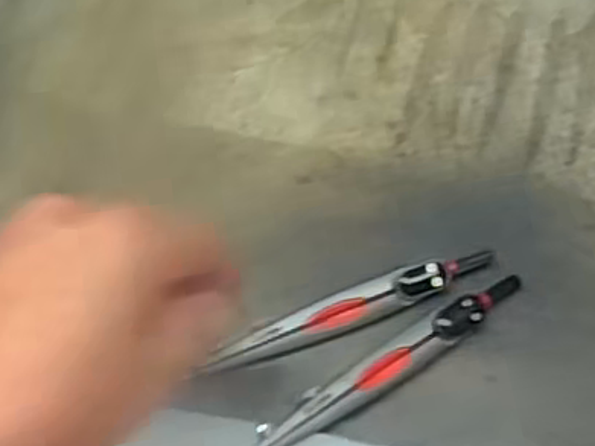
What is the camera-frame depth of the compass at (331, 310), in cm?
38.7
